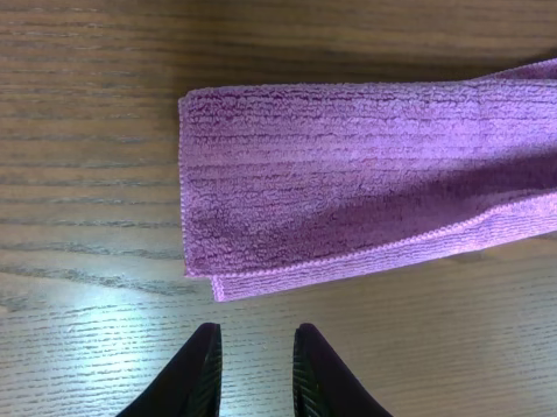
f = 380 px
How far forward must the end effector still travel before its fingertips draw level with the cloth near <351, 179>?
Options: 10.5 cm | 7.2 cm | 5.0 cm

10.5 cm

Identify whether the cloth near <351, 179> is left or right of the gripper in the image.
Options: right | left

right

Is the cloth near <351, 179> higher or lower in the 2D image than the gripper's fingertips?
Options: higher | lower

higher

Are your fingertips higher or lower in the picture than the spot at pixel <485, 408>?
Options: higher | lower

higher

